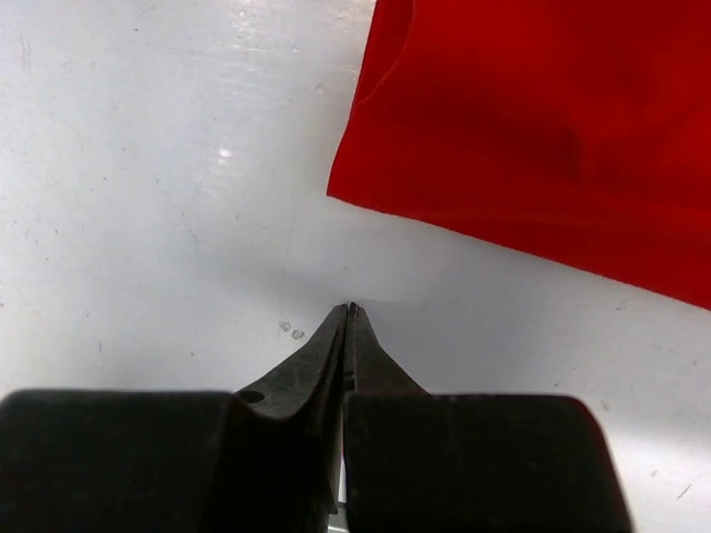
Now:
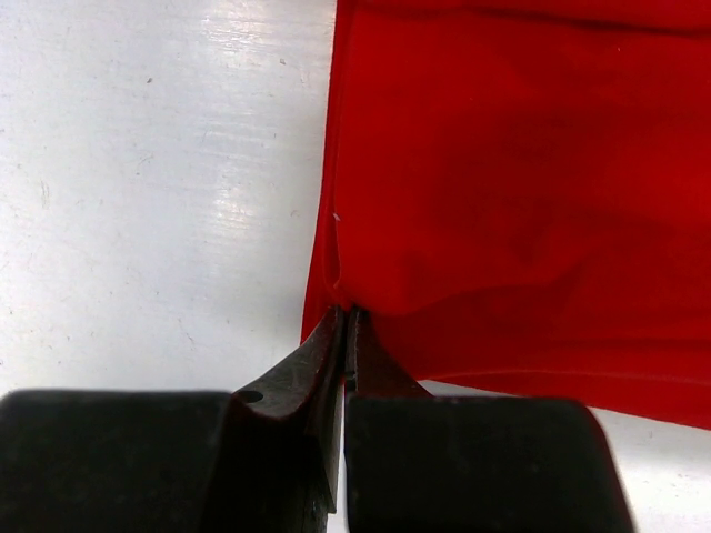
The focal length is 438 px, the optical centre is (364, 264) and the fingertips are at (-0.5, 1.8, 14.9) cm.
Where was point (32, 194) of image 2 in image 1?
[11, 53]
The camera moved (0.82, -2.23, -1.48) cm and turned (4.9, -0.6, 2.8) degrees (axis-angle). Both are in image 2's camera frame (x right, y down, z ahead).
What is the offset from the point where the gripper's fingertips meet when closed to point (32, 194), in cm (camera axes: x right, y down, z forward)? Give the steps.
In image 1: (11, 53)
Lens distortion: small
Without the rotation = (11, 53) rotated by (-4.9, 0.6, -2.8) degrees = (22, 115)
Disparity in y = 115 − 194 = -79 px
Pixels from centre = 115 − 264 = -149 px
Depth = (focal length × move down − pixels from centre × move ahead) / disparity = (438 × (-2.23) − (-149) × (-1.48)) / (-79) = (-976.74 − 220.52) / (-79) = -1197.26 / (-79) = 15.2 cm
Right of the camera ≈ -11.7 cm
Down from the camera ≈ -2.4 cm
From the fingertips = (right, down, depth) − fingertips = (-11.7, -2.4, 15.2) − (-0.5, 1.8, 14.9) = (-11.2, -4.2, 0.3) cm
Is that point where the fingertips would close? no
